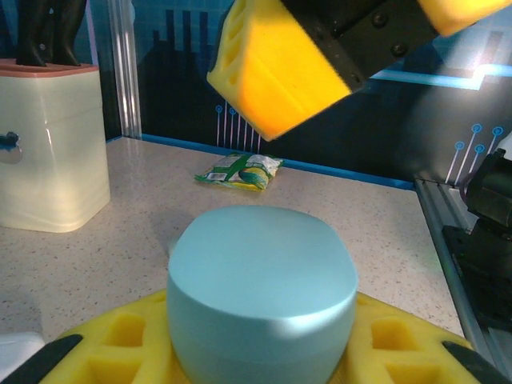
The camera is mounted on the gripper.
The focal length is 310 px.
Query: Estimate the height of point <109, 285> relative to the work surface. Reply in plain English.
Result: Its height is 0.0 centimeters.
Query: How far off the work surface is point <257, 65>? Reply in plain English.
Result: It's 24.1 centimeters up.
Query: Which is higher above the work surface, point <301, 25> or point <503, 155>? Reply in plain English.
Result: It's point <301, 25>.
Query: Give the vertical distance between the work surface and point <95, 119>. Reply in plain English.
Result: Its height is 13.7 centimeters.
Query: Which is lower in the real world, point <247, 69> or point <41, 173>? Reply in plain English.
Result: It's point <41, 173>.
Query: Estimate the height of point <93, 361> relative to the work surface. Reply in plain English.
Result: Its height is 19.4 centimeters.
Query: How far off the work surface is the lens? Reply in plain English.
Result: It's 24.8 centimeters up.
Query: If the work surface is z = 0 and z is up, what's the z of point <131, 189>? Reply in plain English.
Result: It's 0.0 centimeters up.
